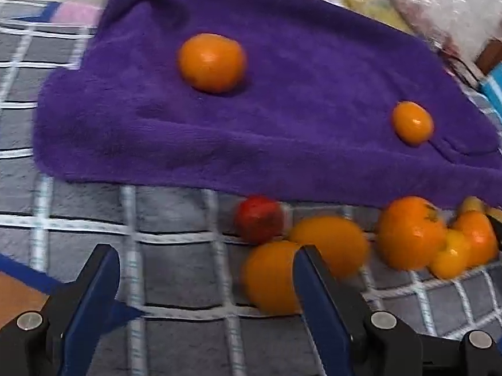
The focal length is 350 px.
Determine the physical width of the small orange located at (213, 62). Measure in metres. 0.044
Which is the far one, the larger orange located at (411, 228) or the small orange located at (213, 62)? small orange
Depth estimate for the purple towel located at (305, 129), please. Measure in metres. 0.231
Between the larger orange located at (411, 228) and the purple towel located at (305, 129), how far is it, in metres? 0.097
